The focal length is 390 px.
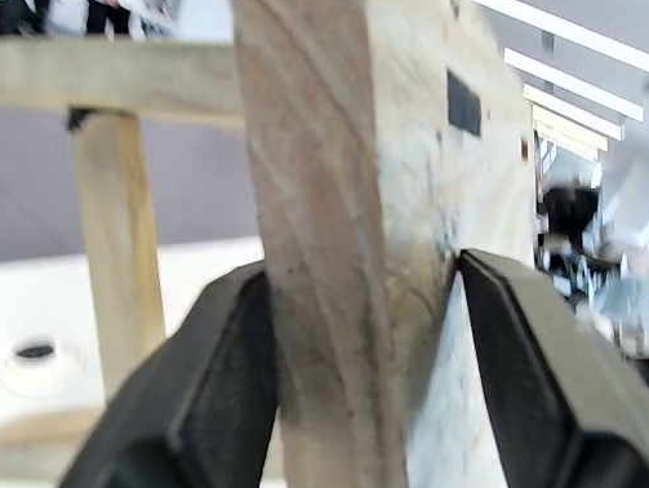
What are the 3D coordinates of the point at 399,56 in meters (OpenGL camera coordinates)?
(0.015, 0.037, -0.076)

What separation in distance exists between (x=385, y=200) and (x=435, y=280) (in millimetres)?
27

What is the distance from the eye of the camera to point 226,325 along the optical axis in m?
0.066

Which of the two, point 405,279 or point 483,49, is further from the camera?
point 483,49

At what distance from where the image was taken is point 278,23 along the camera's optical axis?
0.073 meters

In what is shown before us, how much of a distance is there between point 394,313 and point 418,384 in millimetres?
19

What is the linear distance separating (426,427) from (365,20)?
8.1cm

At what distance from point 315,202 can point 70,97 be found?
117 millimetres

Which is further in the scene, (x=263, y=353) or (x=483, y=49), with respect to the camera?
(x=483, y=49)

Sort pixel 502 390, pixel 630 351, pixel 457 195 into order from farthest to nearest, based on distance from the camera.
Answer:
pixel 630 351
pixel 457 195
pixel 502 390

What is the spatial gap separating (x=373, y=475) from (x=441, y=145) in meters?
0.073

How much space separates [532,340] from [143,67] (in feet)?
0.443

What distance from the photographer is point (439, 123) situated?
8.9cm

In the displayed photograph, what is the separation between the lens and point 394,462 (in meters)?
0.076

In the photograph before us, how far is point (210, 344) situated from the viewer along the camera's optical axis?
0.063 meters

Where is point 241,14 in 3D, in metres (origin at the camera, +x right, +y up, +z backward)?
(-0.015, 0.043, -0.075)

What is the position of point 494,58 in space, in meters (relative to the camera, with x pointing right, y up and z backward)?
(0.065, 0.071, -0.144)

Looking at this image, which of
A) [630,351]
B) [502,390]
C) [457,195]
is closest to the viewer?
[502,390]

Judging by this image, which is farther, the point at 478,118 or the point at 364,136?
the point at 478,118

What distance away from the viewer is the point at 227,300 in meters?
0.072

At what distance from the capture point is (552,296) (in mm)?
66

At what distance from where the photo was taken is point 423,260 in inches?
3.23

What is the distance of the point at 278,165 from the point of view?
7.5 centimetres
